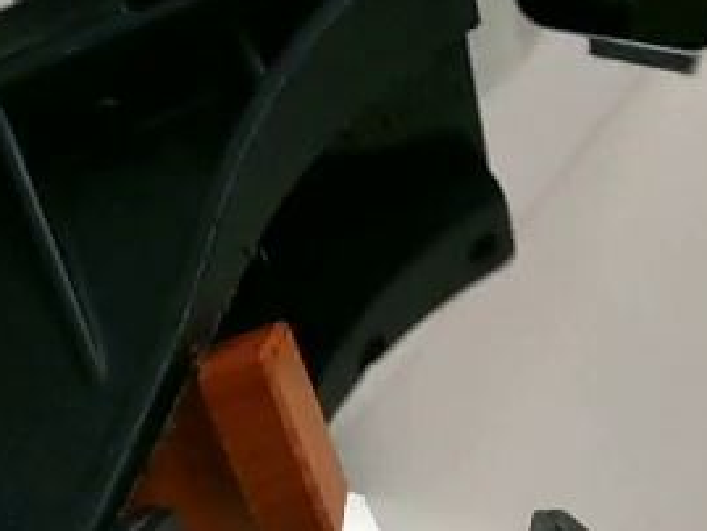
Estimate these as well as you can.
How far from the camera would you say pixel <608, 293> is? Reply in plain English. About 815mm.
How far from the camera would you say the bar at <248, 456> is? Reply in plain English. About 138mm.
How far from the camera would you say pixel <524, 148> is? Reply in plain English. About 872mm.
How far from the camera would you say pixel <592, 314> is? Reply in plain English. About 819mm.
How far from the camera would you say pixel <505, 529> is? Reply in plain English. About 808mm.
